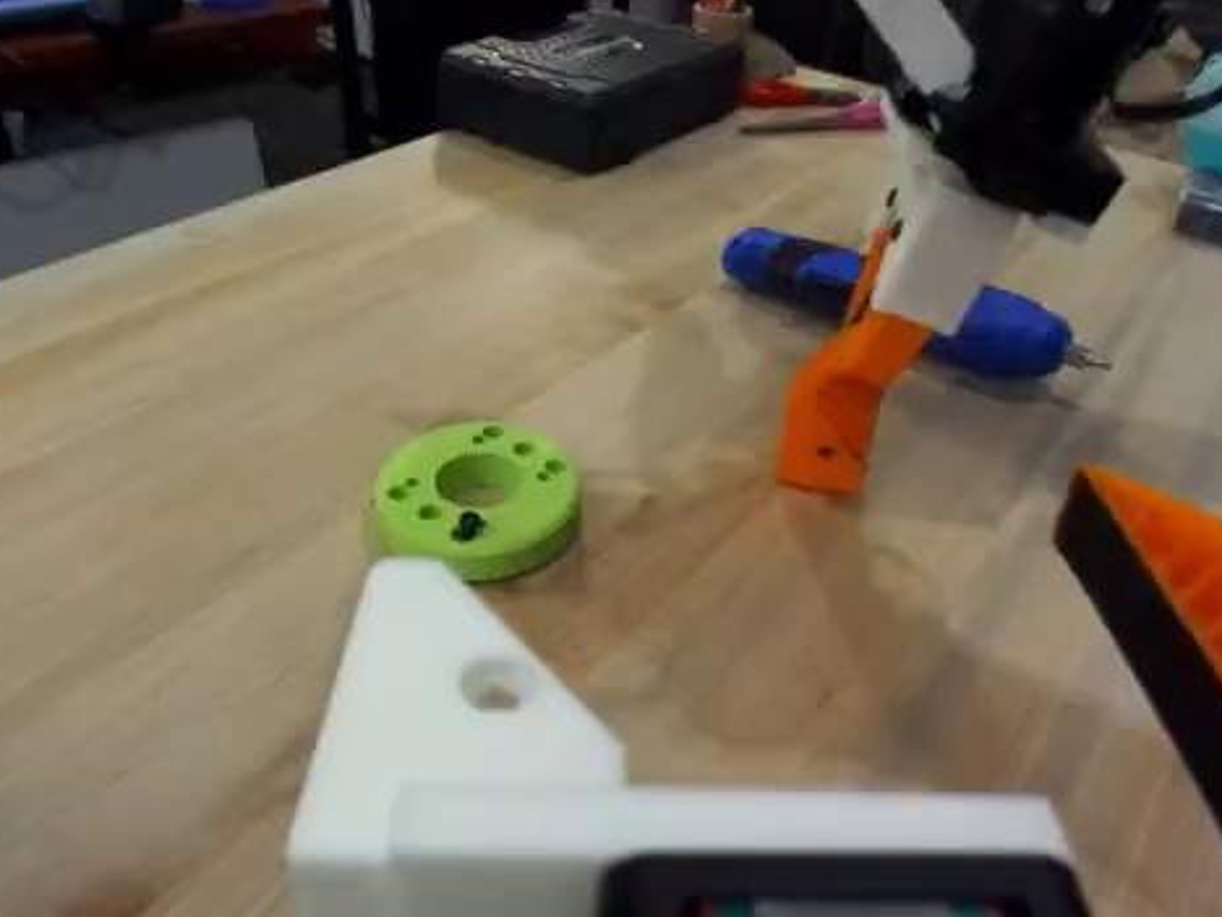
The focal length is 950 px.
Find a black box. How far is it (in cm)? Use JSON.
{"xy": [591, 79], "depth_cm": 73.3}
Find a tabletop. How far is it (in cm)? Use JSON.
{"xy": [735, 565], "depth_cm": 40.9}
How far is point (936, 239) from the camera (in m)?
0.339
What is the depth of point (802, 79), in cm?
95.9
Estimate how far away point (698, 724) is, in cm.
34.4
